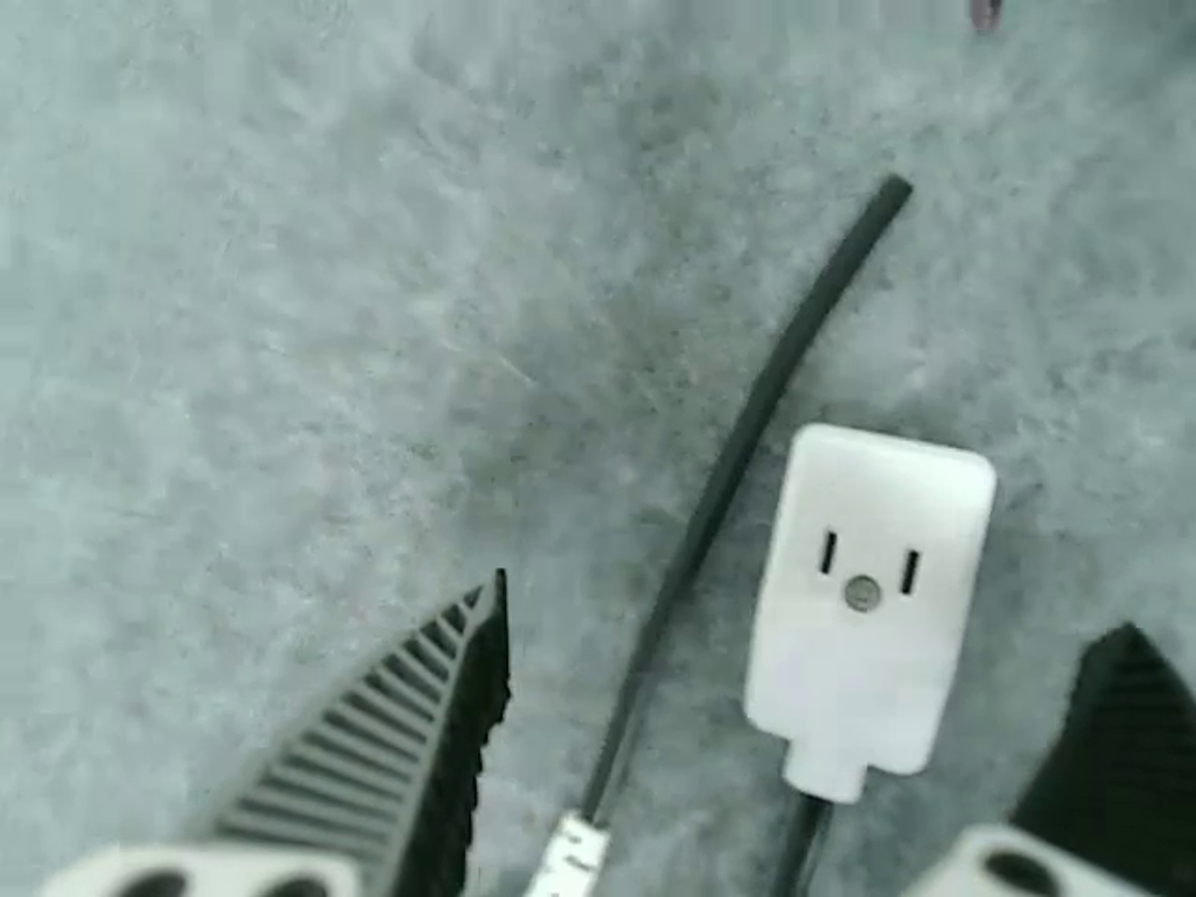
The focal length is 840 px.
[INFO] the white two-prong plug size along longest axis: 58 mm.
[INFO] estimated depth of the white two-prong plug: 131 mm.
